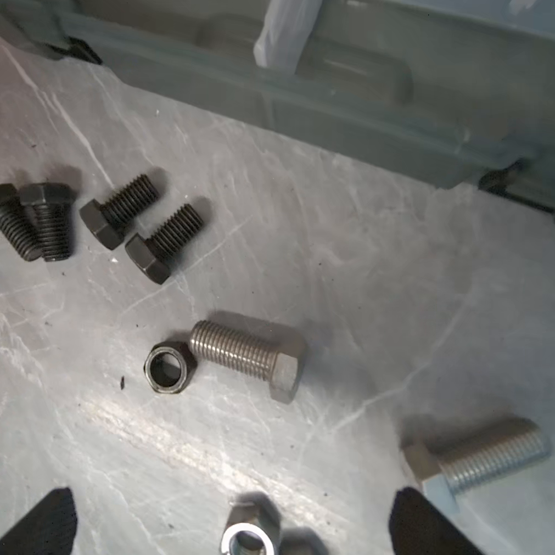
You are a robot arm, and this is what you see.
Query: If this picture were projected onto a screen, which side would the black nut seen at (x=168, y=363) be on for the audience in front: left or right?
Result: left
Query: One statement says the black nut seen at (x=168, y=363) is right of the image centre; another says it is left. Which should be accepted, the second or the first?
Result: the second
